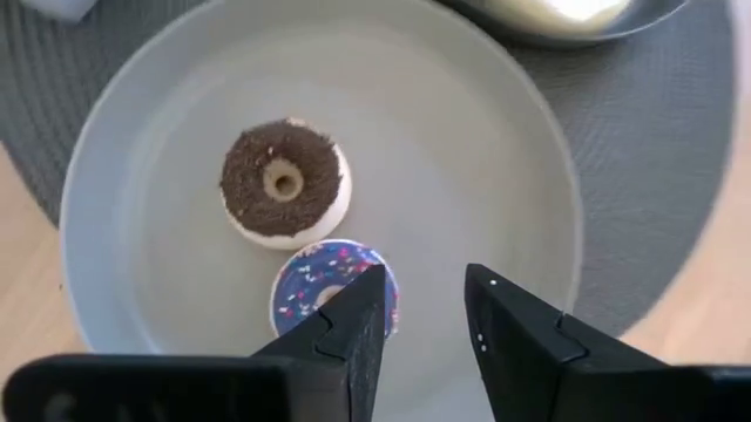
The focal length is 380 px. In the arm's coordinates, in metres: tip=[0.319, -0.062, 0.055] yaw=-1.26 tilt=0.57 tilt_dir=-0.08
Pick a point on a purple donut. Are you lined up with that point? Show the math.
Purple donut: at (330, 263)
Spot straight below the gripper: (371, 280)
Gap right in the image ≈ -0.021 m
Gap up in the image ≈ 0.007 m
Image right, in the arm's axes = (cos(yaw), sin(yaw)) = (cos(-1.26), sin(-1.26)) = (0.306, -0.952)
Image up, in the arm's axes = (-sin(yaw), cos(yaw)) = (0.952, 0.306)
Move = gap right × image right + gap up × image up = -0.021 × (0.306, -0.952) + 0.007 × (0.952, 0.306) = (0.000, 0.022) m
Target = tip + move = (0.319, -0.062) + (0.000, 0.022) = (0.319, -0.040) m
Length of the move = √(0.000² + 0.022²) = 0.022 m
Lined up (within 0.02 m)? 0.022 ≥ 0.02, so no
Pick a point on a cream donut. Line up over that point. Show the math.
Cream donut: at (285, 185)
Spot straight below the gripper: (371, 280)
Gap right in the image ≈ -0.038 m
Gap up in the image ≈ 0.035 m
Image right, in the arm's axes = (cos(yaw), sin(yaw)) = (cos(-1.26), sin(-1.26)) = (0.306, -0.952)
Image up, in the arm's axes = (-sin(yaw), cos(yaw)) = (0.952, 0.306)
Move = gap right × image right + gap up × image up = -0.038 × (0.306, -0.952) + 0.035 × (0.952, 0.306) = (0.022, 0.047) m
Target = tip + move = (0.319, -0.062) + (0.022, 0.047) = (0.341, -0.015) m
Length of the move = √(0.022² + 0.047²) = 0.052 m
Already lined up (within 0.02 m)? 0.052 ≥ 0.02, so no
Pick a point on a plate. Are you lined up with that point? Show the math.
Plate: at (381, 69)
Spot straight below the gripper: (371, 280)
Gap right in the image ≈ 0.004 m
Gap up in the image ≈ 0.098 m
Image right, in the arm's axes = (cos(yaw), sin(yaw)) = (cos(-1.26), sin(-1.26)) = (0.306, -0.952)
Image up, in the arm's axes = (-sin(yaw), cos(yaw)) = (0.952, 0.306)
Move = gap right × image right + gap up × image up = 0.004 × (0.306, -0.952) + 0.098 × (0.952, 0.306) = (0.095, 0.026) m
Target = tip + move = (0.319, -0.062) + (0.095, 0.026) = (0.414, -0.036) m
Length of the move = √(0.095² + 0.026²) = 0.098 m
Lined up (within 0.02 m)? 0.098 ≥ 0.02, so no
